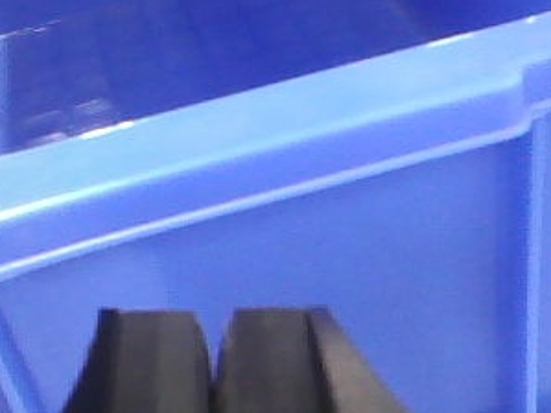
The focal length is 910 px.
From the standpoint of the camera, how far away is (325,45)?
1.788 feet

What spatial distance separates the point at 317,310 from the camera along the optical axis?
4.88 inches

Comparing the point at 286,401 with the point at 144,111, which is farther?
the point at 144,111

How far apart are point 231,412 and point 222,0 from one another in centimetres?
54.8

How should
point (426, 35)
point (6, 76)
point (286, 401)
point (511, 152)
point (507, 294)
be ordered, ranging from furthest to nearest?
1. point (6, 76)
2. point (426, 35)
3. point (507, 294)
4. point (511, 152)
5. point (286, 401)

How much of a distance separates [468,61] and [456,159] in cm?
2.3

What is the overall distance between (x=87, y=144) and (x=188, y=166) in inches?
0.98

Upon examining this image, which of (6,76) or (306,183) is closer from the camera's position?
(306,183)

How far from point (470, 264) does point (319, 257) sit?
0.042 meters

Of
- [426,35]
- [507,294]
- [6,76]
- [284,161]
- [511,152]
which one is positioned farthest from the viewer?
[6,76]

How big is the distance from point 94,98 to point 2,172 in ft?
1.182

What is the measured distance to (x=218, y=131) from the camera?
192 millimetres

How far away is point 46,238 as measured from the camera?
0.614 ft

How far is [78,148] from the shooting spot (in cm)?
19.4

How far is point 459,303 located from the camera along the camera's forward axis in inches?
9.66

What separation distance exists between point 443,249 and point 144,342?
5.44 inches

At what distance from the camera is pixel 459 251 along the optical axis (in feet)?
0.759

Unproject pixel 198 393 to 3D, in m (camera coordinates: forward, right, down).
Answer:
(0.095, -0.008, 0.019)

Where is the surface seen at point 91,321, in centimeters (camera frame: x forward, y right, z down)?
(21.5, -4.3, 2.7)

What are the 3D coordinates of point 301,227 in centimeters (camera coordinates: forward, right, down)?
(21.1, 0.6, 0.5)

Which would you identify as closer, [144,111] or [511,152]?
[511,152]

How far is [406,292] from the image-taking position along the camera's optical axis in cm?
23.8

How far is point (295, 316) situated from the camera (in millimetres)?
113
